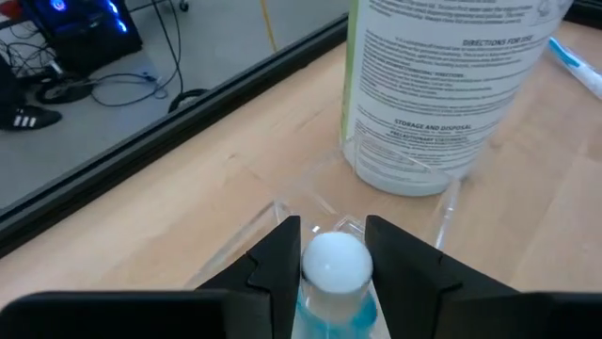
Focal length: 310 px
quick one: does the small blue white-capped toothpaste tube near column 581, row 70 move right or left to get to the white cap near column 337, row 259? left
To reach the white cap near column 337, row 259, which vertical direction in the picture must the small blue white-capped toothpaste tube travel? down
Depth from the camera, the white cap near column 337, row 259 as reference: is the small blue white-capped toothpaste tube closer or farther? farther
